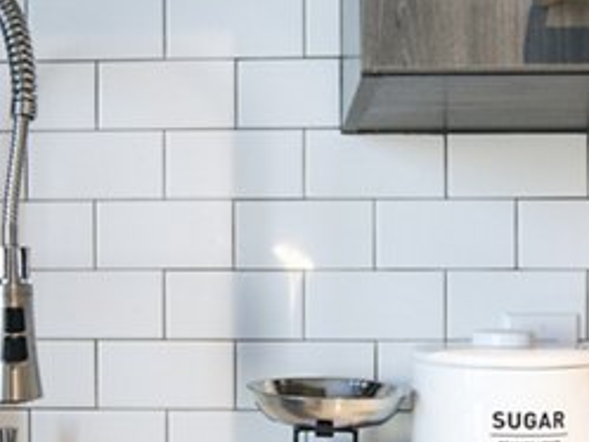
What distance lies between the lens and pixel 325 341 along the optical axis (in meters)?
1.06

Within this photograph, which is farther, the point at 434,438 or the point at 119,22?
the point at 119,22

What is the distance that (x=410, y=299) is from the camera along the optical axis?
106cm

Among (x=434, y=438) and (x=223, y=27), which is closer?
(x=434, y=438)

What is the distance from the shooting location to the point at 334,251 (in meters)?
1.06

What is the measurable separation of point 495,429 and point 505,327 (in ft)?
0.82

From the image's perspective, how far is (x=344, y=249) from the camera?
106 centimetres

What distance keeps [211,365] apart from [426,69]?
49 cm

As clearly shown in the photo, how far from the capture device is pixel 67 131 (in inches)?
41.9

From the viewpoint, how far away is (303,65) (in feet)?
3.53

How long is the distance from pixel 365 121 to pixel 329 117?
59 millimetres

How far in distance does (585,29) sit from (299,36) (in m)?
0.41

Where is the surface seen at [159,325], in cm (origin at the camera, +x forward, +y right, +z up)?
(106, -17, -13)

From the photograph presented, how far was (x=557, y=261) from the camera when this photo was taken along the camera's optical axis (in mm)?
1067

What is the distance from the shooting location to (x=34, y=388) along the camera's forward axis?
2.88 ft

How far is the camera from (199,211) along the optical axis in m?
1.06

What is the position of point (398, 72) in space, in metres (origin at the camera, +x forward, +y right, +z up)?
(0.74, 0.09, 0.13)

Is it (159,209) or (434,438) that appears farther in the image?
(159,209)

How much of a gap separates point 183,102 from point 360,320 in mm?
348

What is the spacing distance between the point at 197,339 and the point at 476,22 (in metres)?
0.52

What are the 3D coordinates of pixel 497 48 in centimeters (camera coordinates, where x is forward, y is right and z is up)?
(74, 17, 14)
